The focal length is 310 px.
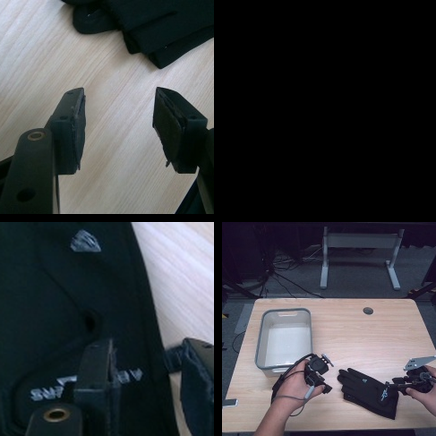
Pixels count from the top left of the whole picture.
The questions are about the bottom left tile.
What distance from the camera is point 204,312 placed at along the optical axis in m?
0.175

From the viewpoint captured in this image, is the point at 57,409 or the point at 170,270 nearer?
the point at 57,409

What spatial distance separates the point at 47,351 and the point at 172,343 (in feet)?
0.226

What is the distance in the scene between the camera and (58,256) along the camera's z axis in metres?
0.188

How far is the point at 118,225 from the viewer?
194mm

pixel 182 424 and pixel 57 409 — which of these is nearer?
pixel 57 409

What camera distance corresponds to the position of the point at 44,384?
0.162m

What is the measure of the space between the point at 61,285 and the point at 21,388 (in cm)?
6.2

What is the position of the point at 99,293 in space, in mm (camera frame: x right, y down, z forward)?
(-4, -20, 176)

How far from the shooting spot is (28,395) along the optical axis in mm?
161

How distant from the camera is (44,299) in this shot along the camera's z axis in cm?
17.9

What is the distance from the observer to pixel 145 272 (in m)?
0.184

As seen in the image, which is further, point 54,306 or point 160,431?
point 54,306

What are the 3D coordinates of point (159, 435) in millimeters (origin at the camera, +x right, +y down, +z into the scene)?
(25, 51, 145)

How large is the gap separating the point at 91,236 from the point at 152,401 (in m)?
0.105

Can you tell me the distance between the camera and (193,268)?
0.186m

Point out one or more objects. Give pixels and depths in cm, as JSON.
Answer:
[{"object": "glove", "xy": [43, 279], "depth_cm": 18.4}, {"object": "white lettering", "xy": [50, 392], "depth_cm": 16.0}]

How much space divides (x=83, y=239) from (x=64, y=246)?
0.012m
